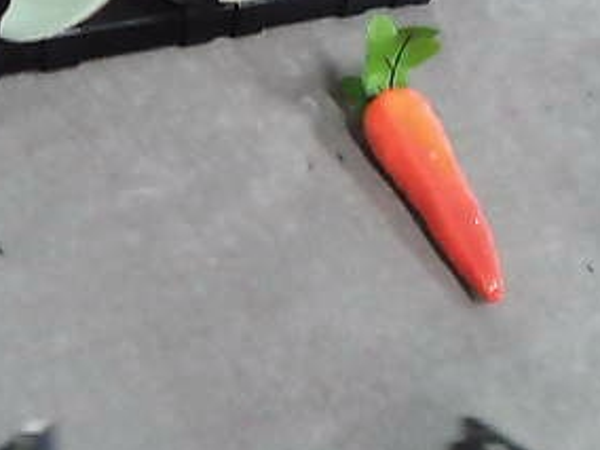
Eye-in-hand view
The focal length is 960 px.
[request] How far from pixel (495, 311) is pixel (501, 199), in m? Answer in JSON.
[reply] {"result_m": 0.10}
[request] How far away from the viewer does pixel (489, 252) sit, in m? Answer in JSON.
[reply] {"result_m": 0.54}
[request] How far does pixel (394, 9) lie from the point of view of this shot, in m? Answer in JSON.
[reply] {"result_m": 0.71}
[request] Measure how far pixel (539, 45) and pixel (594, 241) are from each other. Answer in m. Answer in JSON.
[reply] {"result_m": 0.20}
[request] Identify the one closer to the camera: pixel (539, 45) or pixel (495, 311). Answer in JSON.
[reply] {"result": "pixel (495, 311)"}
